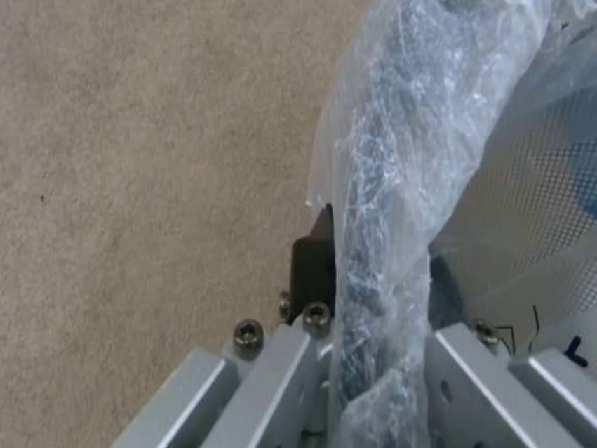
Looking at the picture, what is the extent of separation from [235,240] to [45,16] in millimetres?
366

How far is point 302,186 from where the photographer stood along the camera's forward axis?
0.41 meters

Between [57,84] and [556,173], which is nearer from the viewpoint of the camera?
[556,173]

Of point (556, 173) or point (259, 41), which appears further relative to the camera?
point (259, 41)

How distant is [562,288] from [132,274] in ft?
1.27

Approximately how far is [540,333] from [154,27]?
50.5cm

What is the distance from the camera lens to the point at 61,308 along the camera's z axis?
1.194 feet

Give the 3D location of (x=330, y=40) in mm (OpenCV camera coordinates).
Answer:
(45, -189, 472)

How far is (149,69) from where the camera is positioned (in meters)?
0.45

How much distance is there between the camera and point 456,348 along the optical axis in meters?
0.08

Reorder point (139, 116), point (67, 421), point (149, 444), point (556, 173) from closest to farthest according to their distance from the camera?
point (149, 444), point (556, 173), point (67, 421), point (139, 116)

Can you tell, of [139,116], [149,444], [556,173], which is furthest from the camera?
[139,116]

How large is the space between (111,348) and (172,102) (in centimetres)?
23.0

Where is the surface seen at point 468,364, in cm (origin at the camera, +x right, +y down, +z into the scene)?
(3.9, 2.4, 7.7)

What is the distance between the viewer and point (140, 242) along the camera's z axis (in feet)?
1.26

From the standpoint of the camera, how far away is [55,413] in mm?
339

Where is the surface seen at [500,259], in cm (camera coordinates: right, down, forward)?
(15.0, 2.0, 24.6)

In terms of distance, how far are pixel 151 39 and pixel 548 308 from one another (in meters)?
0.49

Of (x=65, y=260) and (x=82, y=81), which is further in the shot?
(x=82, y=81)

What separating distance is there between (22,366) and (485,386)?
43.2 cm

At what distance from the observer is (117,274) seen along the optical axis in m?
0.37

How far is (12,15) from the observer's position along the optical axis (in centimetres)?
47.7

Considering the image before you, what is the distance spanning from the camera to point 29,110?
1.423 ft
